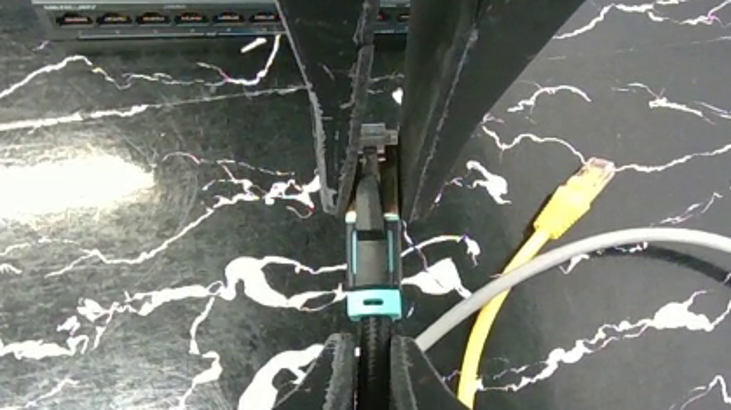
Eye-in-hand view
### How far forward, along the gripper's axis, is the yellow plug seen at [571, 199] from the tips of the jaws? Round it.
Looks like 0.12 m.

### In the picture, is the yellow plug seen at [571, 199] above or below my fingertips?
In the picture, the yellow plug seen at [571, 199] is above the fingertips.

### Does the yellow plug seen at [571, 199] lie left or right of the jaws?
Hmm, right.

